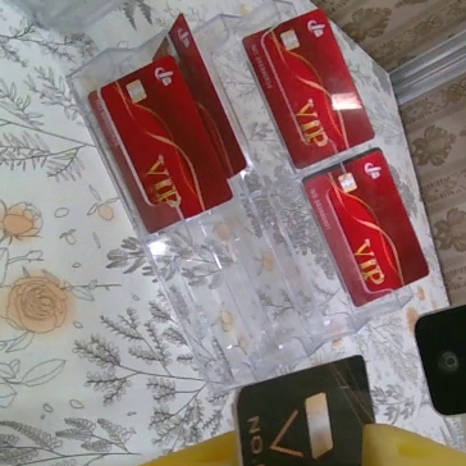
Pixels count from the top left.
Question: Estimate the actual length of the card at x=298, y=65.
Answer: The overall length of the card at x=298, y=65 works out to 9 cm.

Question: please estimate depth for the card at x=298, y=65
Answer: Seen from the camera, the card at x=298, y=65 lies at a depth of 30 cm.

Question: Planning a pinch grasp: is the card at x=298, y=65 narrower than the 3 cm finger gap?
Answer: No

